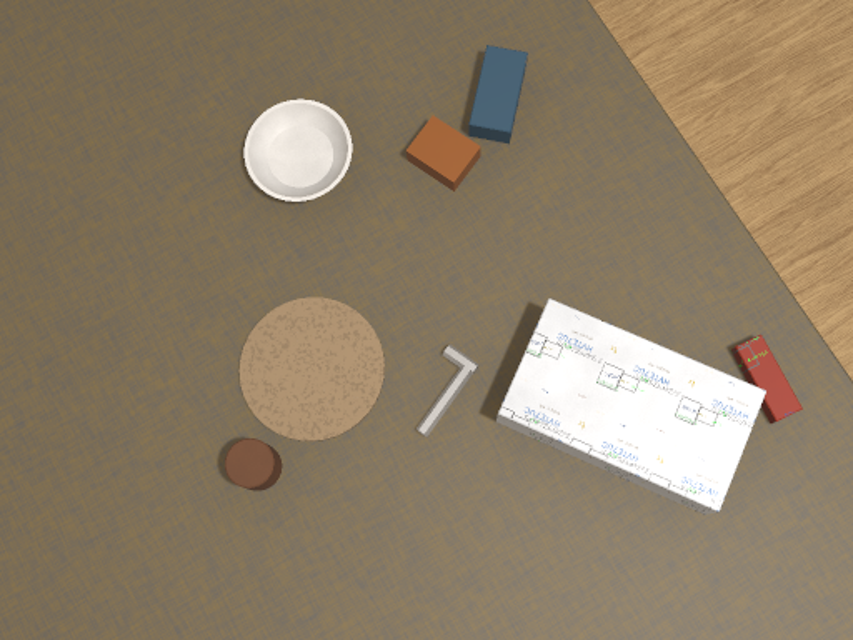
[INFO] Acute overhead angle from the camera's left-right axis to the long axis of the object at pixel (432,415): 54 deg
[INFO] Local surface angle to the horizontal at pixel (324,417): 0 deg
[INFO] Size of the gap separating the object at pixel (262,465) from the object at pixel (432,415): 9.4 cm
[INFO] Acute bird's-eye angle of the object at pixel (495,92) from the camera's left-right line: 78 deg
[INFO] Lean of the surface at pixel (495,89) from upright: 90 deg
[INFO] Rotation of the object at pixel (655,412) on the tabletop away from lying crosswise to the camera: 24 deg
